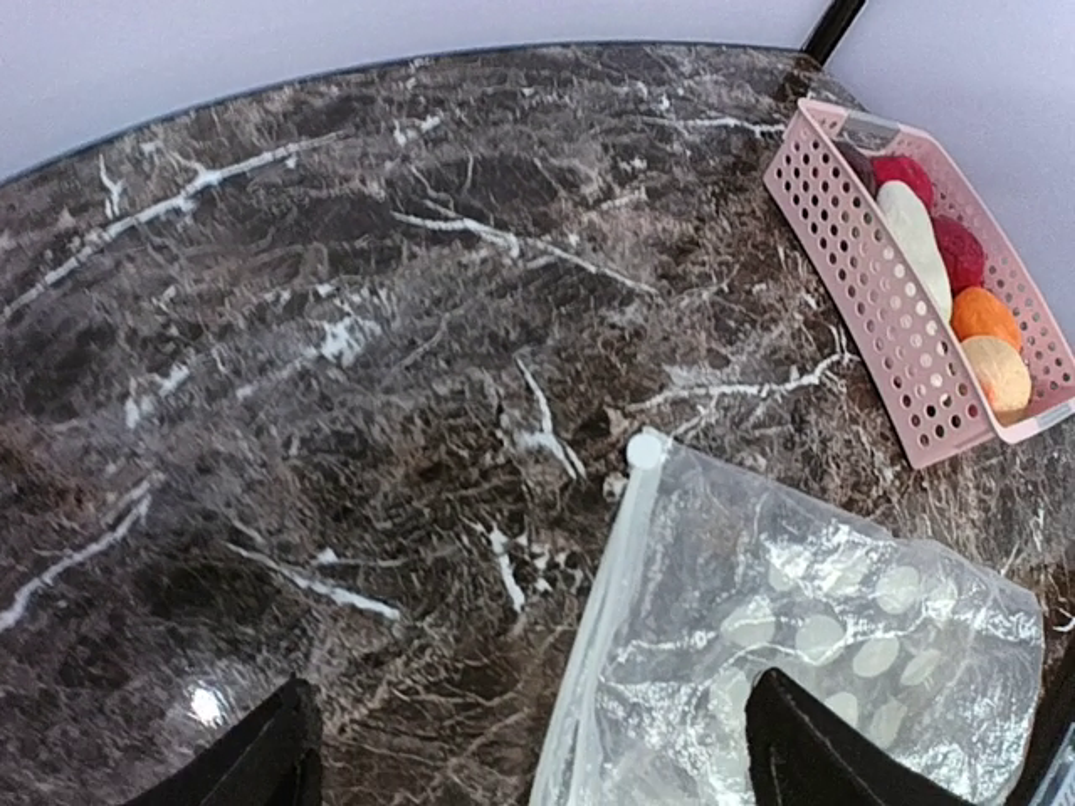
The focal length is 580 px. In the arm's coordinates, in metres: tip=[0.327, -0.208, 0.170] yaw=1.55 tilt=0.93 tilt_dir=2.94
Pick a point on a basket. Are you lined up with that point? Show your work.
Basket: pixel (916, 361)
Going straight down, the gripper lands at: (452, 696)
Offset right in the image ≈ 0.282 m
Offset up in the image ≈ 0.176 m
Image right, in the arm's axes = (cos(yaw), sin(yaw)) = (cos(1.55), sin(1.55)) = (0.021, 1.000)
Image up, in the arm's axes = (-sin(yaw), cos(yaw)) = (-1.000, 0.021)
Move = offset right × image right + offset up × image up = 0.282 × (0.021, 1.000) + 0.176 × (-1.000, 0.021) = (-0.170, 0.286) m
Goal = tip + move = (0.327, -0.208) + (-0.170, 0.286) = (0.157, 0.078) m
Length of the move = √((-0.170)² + 0.286²) = 0.333 m
Lined up (within 0.02 m)? 0.333 ≥ 0.02, so no
